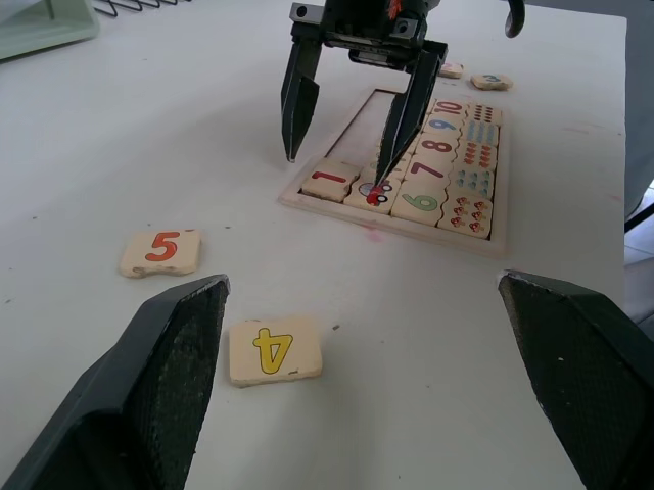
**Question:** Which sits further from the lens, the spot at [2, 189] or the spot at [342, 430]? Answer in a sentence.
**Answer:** The spot at [2, 189] sits farther back.

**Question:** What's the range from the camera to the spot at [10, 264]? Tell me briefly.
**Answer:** Roughly 188 mm.

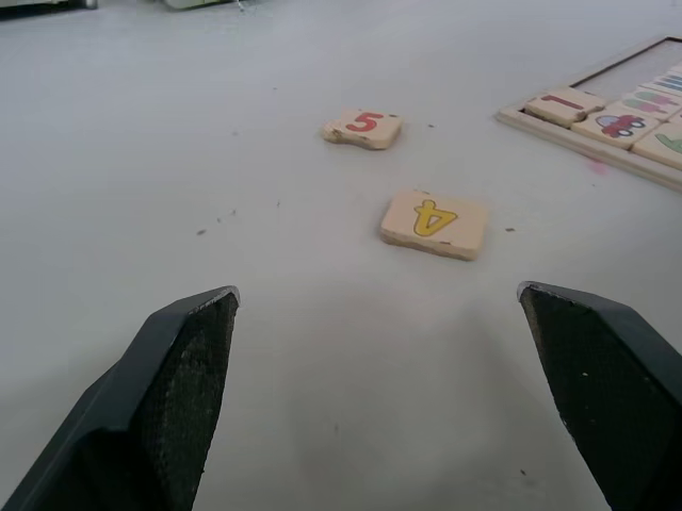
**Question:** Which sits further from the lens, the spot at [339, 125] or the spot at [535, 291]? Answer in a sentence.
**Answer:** The spot at [339, 125] sits farther back.

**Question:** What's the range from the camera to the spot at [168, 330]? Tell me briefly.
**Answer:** Roughly 70 mm.

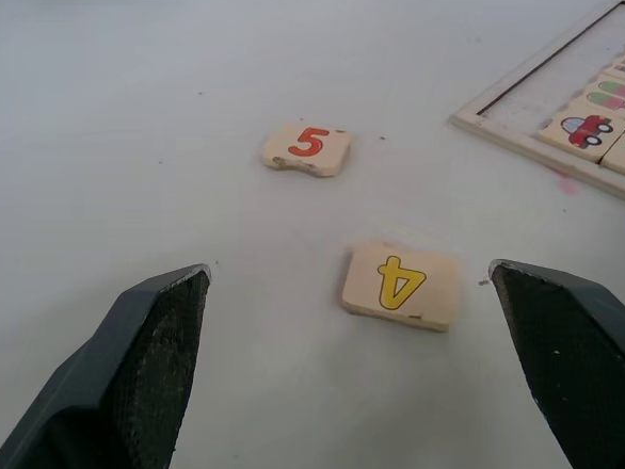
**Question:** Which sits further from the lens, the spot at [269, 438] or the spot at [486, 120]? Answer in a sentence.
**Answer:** The spot at [486, 120] sits farther back.

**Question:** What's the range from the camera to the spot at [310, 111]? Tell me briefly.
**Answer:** Roughly 210 mm.

